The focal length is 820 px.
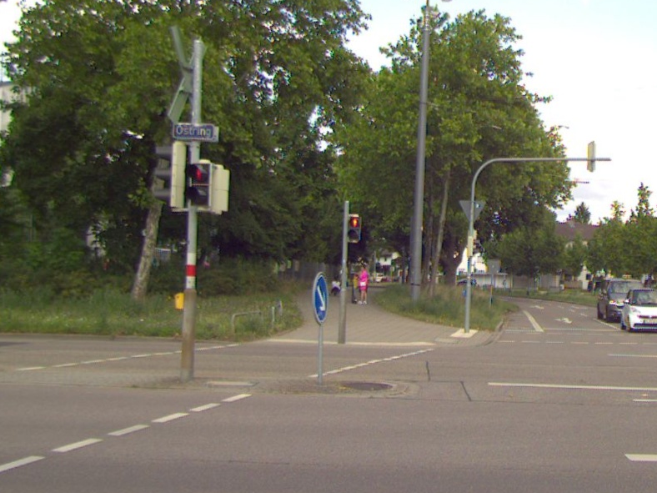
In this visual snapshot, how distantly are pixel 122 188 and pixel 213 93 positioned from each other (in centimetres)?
740

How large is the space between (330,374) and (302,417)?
3235mm

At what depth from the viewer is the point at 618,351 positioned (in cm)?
1675

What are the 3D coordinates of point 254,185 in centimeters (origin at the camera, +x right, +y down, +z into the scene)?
(-368, -306, 4479)

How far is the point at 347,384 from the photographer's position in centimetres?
1068

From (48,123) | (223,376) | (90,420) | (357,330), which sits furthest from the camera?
(48,123)

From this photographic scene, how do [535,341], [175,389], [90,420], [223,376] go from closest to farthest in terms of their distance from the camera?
[90,420], [175,389], [223,376], [535,341]

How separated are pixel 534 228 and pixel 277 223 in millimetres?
34878

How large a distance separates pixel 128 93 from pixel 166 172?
10.7 meters

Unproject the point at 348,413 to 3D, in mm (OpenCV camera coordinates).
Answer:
(216, 1663, 8555)

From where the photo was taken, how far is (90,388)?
10072mm

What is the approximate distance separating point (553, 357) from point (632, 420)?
7.27m

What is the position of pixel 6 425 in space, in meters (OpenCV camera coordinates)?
(-2.81, 1.54, 7.88)

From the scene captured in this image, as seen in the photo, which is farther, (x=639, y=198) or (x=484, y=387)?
(x=639, y=198)

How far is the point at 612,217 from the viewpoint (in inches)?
2150

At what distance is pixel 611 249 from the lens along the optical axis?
2153 inches

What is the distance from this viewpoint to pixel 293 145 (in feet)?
152

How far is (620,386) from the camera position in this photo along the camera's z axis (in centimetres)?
1066

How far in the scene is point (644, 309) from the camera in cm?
2764

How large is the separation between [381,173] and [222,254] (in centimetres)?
1085

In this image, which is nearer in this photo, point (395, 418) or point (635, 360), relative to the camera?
point (395, 418)

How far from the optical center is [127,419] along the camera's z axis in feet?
26.9

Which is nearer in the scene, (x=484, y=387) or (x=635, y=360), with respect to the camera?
(x=484, y=387)
